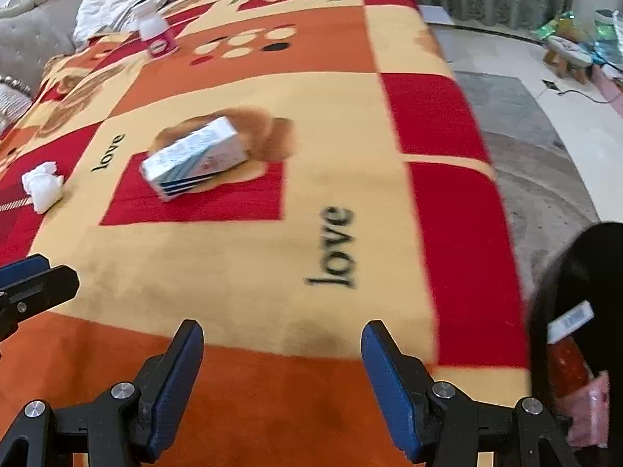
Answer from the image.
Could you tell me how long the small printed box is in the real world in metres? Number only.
0.070

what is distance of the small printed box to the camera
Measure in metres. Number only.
0.212

